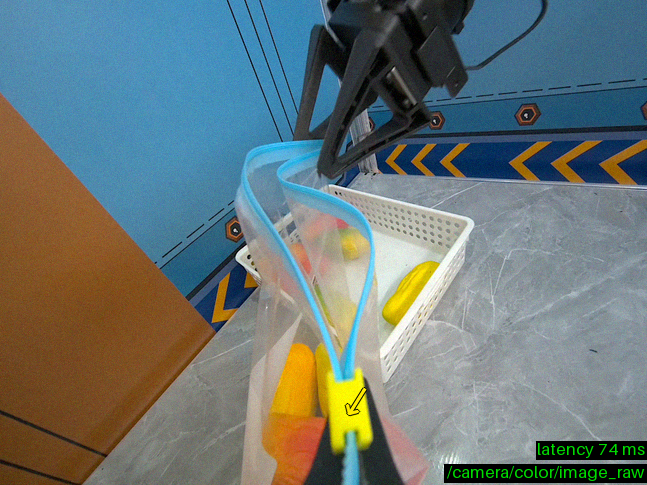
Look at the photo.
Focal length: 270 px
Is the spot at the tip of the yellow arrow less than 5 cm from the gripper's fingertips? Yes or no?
yes
